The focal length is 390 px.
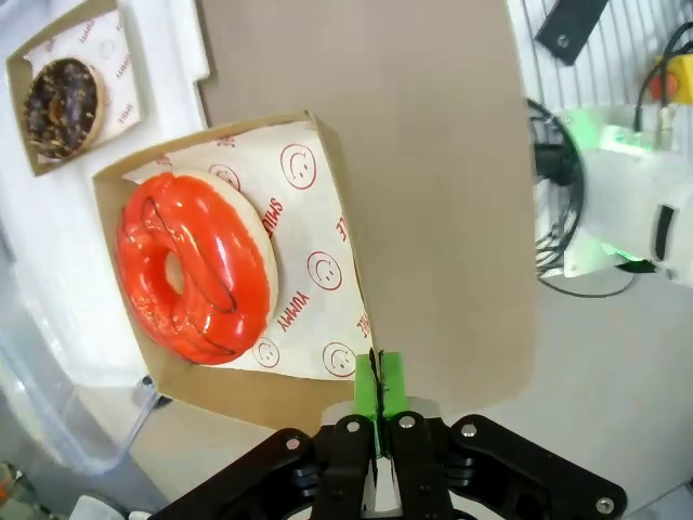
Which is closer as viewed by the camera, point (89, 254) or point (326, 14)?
point (326, 14)

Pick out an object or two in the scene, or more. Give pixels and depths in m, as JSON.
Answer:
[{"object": "red-glazed donut", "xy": [195, 265], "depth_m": 0.147}, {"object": "brown cardboard tray", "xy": [326, 272], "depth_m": 0.163}]

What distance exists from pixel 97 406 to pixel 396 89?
522 millimetres

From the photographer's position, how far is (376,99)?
30.1cm

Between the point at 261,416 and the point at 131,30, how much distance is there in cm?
31.7

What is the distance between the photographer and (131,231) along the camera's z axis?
0.16m

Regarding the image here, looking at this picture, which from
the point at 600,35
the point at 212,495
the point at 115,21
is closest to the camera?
the point at 212,495

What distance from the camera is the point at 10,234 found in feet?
1.08

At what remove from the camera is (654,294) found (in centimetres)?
105.1

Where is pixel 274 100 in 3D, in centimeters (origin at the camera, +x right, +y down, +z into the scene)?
(-5.9, -13.5, 29.9)

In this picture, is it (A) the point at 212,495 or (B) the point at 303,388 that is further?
(B) the point at 303,388

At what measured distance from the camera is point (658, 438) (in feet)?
4.51

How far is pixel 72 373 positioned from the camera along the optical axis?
15.50 inches

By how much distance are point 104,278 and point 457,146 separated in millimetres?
362

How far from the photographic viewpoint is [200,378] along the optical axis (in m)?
0.22

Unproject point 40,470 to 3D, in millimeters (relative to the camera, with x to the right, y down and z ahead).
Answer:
(-2004, 1349, 1737)

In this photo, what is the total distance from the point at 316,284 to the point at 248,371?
0.08 meters

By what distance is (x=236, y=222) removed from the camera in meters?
0.15
